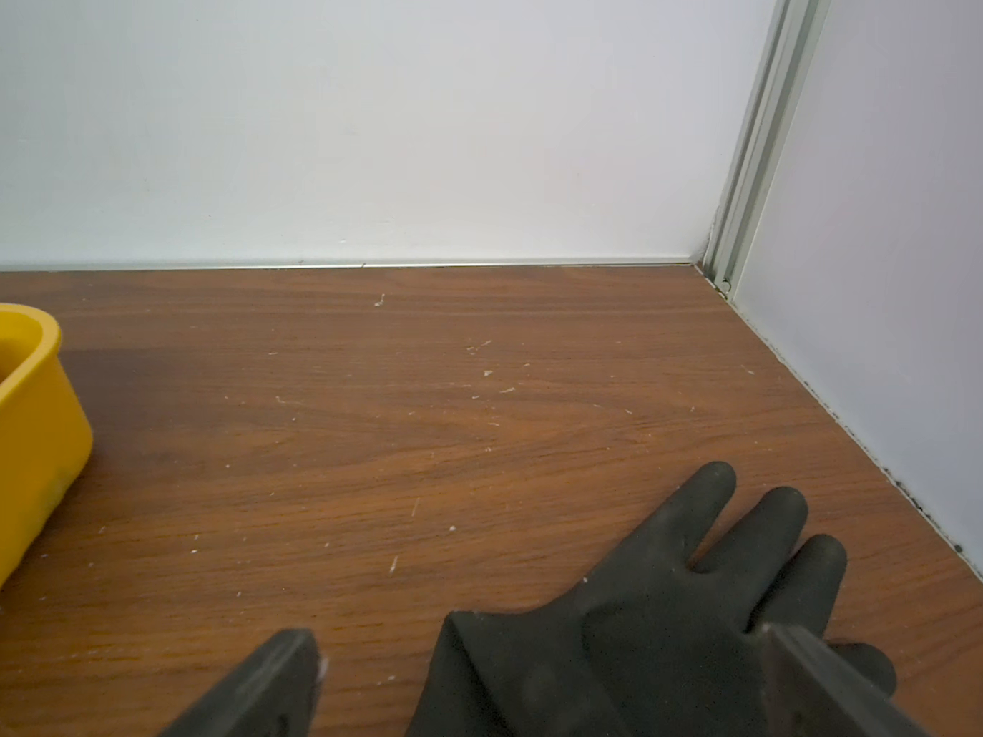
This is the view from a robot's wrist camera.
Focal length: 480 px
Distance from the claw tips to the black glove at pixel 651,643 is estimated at 98 millimetres.
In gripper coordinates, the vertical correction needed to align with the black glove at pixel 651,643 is 69 millimetres down.
